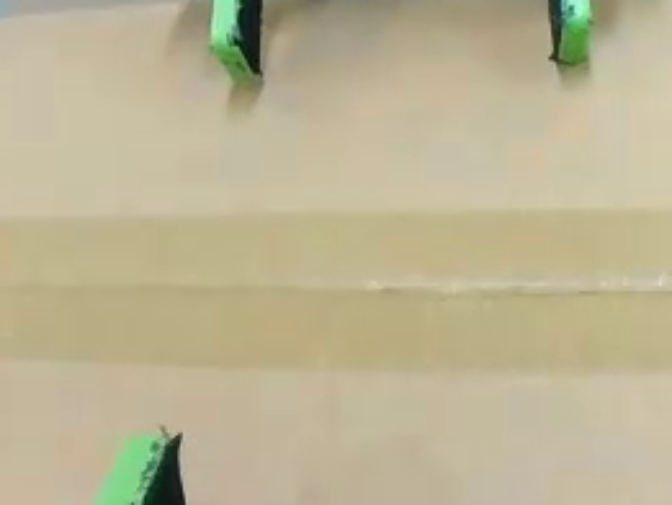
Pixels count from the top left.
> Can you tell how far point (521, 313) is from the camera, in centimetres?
It's roughly 19.0 centimetres from the lens.
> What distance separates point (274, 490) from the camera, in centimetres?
Around 17.1 centimetres.
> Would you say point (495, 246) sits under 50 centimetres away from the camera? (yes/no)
yes
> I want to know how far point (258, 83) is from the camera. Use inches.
About 10.3 inches from the camera.
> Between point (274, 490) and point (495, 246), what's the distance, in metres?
About 0.074 metres.
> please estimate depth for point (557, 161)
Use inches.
The camera is 8.6 inches from point (557, 161).
